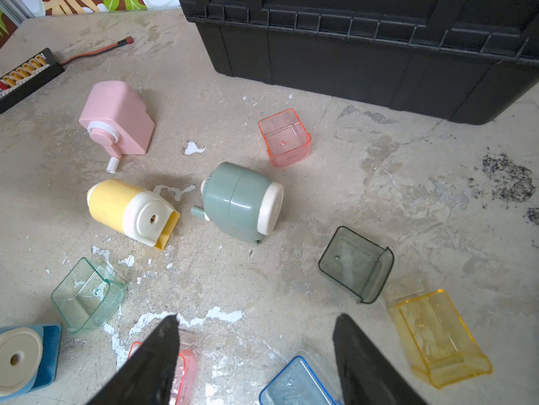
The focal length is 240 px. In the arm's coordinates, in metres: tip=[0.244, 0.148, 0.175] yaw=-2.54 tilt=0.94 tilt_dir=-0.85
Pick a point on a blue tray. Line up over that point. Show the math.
Blue tray: at (294, 385)
Where the gripper would land: (282, 323)
Error right in the image ≈ 0.010 m
Error up in the image ≈ -0.048 m
Image right, in the arm's axes = (cos(yaw), sin(yaw)) = (cos(-2.54), sin(-2.54)) = (-0.824, -0.566)
Image up, in the arm's axes = (-sin(yaw), cos(yaw)) = (0.566, -0.824)
Move = error right × image right + error up × image up = 0.010 × (-0.824, -0.566) + (-0.048) × (0.566, -0.824) = (-0.035, 0.034) m
Goal = tip + move = (0.244, 0.148) + (-0.035, 0.034) = (0.209, 0.182) m
Length of the move = √((-0.035)² + 0.034²) = 0.049 m
Already lined up (within 0.02 m)? 0.049 ≥ 0.02, so no
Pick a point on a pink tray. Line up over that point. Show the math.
Pink tray: at (186, 363)
Where the gripper would land: (282, 323)
Error right in the image ≈ -0.099 m
Error up in the image ≈ -0.034 m
Image right, in the arm's axes = (cos(yaw), sin(yaw)) = (cos(-2.54), sin(-2.54)) = (-0.824, -0.566)
Image up, in the arm's axes = (-sin(yaw), cos(yaw)) = (0.566, -0.824)
Move = error right × image right + error up × image up = -0.099 × (-0.824, -0.566) + (-0.034) × (0.566, -0.824) = (0.062, 0.084) m
Goal = tip + move = (0.244, 0.148) + (0.062, 0.084) = (0.306, 0.232) m
Length of the move = √(0.062² + 0.084²) = 0.104 m
Already lined up (within 0.02 m)? 0.104 ≥ 0.02, so no
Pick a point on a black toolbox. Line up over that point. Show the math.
Black toolbox: at (393, 56)
Where the gripper would land: (282, 323)
Error right in the image ≈ 0.137 m
Error up in the image ≈ 0.240 m
Image right, in the arm's axes = (cos(yaw), sin(yaw)) = (cos(-2.54), sin(-2.54)) = (-0.824, -0.566)
Image up, in the arm's axes = (-sin(yaw), cos(yaw)) = (0.566, -0.824)
Move = error right × image right + error up × image up = 0.137 × (-0.824, -0.566) + 0.240 × (0.566, -0.824) = (0.023, -0.275) m
Goal = tip + move = (0.244, 0.148) + (0.023, -0.275) = (0.267, -0.127) m
Length of the move = √(0.023² + (-0.275)²) = 0.276 m
Already lined up (within 0.02 m)? 0.276 ≥ 0.02, so no
